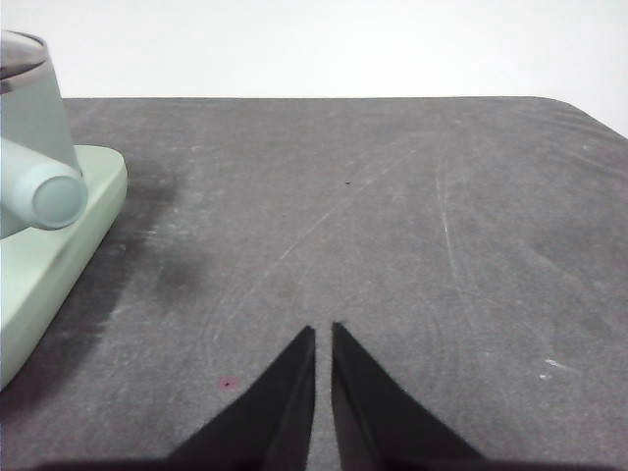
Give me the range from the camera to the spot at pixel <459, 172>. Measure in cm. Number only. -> 48.4
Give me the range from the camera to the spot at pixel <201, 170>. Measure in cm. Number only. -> 47.1
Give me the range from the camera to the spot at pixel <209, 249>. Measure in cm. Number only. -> 35.3
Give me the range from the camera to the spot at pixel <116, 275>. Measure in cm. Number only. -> 32.4
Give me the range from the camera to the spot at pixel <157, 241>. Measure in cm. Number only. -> 36.0
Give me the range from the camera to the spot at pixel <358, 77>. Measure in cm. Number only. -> 67.8
